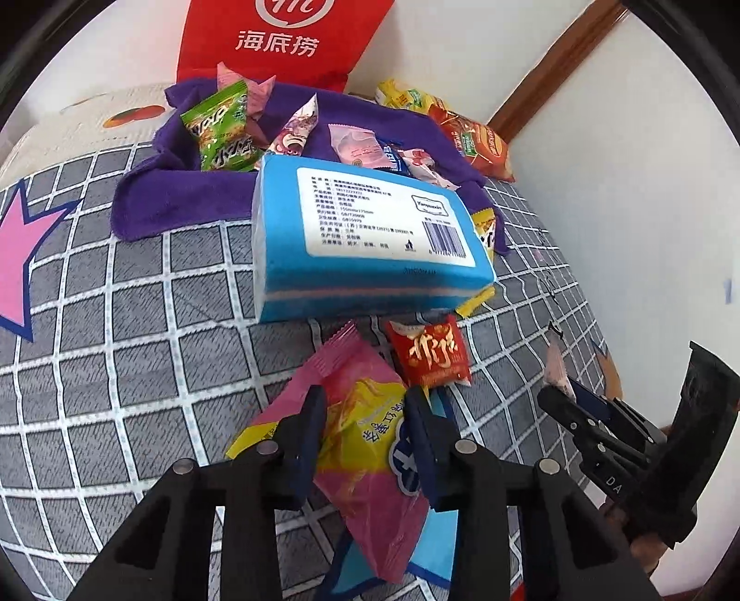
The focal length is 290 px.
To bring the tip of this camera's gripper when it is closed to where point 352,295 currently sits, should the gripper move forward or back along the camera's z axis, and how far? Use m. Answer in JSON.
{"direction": "forward", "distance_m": 0.025}

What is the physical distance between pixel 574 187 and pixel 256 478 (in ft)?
2.42

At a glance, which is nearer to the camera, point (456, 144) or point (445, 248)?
point (445, 248)

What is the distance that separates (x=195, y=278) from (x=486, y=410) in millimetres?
225

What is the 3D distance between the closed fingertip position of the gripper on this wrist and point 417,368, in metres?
0.05

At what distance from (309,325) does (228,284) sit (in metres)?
0.06

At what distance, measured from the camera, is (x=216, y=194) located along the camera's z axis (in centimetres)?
15.6

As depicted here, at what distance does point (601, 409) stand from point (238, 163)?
0.36m

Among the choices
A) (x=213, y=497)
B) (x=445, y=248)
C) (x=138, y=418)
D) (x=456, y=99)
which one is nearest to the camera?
(x=213, y=497)

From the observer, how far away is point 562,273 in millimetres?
391

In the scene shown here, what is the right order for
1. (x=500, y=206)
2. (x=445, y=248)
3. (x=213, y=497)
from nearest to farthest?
1. (x=213, y=497)
2. (x=445, y=248)
3. (x=500, y=206)

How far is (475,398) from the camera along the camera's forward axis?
0.654 ft

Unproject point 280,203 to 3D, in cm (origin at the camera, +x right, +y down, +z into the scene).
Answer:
(-4.2, -5.8, 12.9)

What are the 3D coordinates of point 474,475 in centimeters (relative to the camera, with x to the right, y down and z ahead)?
(2.9, 4.1, 6.3)

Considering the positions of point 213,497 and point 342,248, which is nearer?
point 213,497

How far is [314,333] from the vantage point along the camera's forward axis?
0.17 m

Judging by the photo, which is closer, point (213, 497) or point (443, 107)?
point (213, 497)

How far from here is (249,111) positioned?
182mm

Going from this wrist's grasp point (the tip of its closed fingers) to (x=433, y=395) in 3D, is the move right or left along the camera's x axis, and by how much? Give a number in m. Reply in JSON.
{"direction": "right", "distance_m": 0.048}

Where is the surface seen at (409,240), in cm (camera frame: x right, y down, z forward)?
(2.5, -4.6, 15.5)

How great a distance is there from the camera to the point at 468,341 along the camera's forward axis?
22.5 cm

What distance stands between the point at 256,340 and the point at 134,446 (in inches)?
3.71

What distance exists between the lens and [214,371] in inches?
5.32

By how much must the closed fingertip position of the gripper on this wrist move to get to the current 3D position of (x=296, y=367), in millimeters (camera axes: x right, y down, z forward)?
(-39, -8, 26)

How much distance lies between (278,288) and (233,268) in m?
0.06

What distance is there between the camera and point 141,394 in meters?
0.11

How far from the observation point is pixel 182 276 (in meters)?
0.15
